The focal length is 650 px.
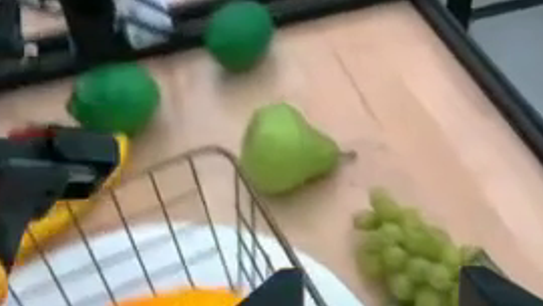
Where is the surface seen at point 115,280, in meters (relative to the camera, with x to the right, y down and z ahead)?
(-0.125, 0.103, 0.529)

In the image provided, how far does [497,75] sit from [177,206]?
13.37 inches

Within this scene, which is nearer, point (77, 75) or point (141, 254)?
point (141, 254)

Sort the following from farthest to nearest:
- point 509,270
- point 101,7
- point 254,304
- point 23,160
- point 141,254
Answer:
point 101,7, point 141,254, point 509,270, point 23,160, point 254,304

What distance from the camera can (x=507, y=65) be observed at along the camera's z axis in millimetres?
2000

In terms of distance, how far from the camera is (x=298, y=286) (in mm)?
94

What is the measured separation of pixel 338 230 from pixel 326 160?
2.61 inches

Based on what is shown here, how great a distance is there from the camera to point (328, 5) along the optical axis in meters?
0.77

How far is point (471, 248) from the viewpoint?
18.44 inches

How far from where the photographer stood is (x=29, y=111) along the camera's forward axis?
701 millimetres

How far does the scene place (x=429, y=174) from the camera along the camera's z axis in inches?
22.76

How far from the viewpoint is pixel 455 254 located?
0.45m

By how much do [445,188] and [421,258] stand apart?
125mm

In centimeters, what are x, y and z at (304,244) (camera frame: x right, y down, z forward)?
(2.8, 7.6, 53.6)

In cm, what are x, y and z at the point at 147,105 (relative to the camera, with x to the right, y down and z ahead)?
(-11.7, -4.5, 63.7)

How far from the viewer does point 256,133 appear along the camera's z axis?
555 mm

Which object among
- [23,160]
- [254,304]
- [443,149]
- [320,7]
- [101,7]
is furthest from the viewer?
[320,7]

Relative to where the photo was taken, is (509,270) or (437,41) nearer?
(509,270)

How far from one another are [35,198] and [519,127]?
1.473 feet

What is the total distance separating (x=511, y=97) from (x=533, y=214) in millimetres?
138

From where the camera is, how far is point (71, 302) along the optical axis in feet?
1.70

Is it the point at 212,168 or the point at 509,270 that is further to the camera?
the point at 212,168

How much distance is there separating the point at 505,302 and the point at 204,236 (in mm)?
477
